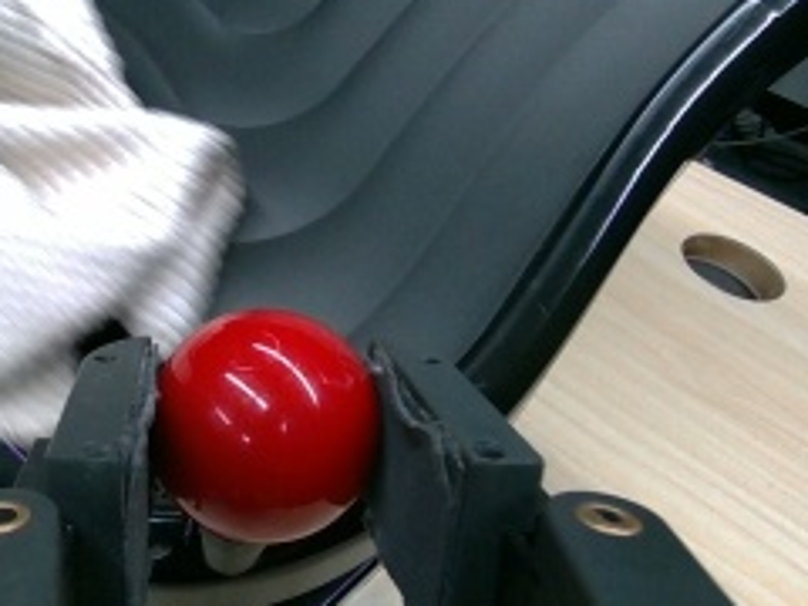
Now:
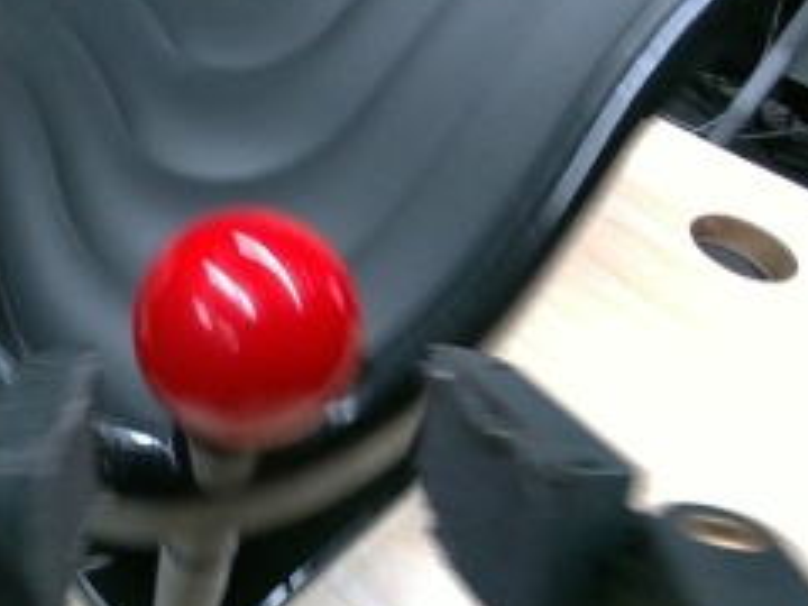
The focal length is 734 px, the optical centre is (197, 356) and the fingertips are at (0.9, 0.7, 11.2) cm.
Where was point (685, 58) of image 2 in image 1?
[718, 108]
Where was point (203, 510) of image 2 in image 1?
[212, 591]
